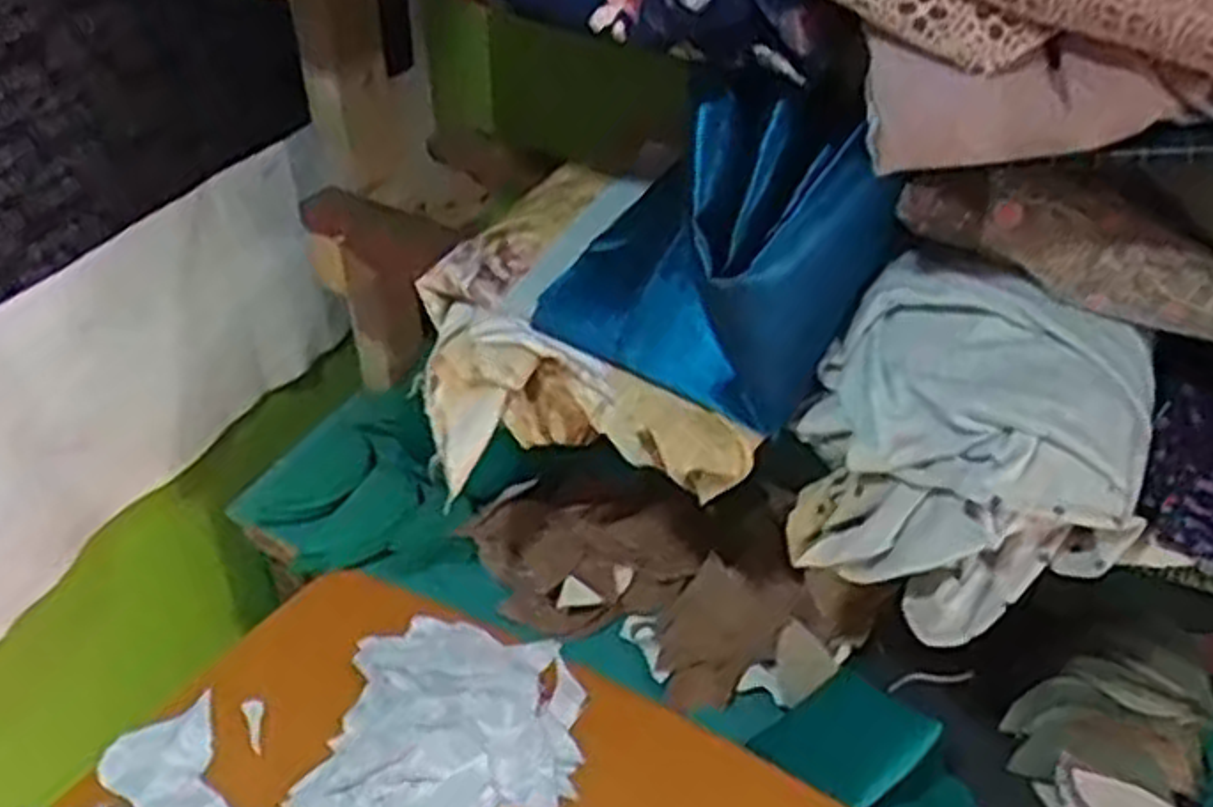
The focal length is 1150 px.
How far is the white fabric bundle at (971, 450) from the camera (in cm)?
67.9
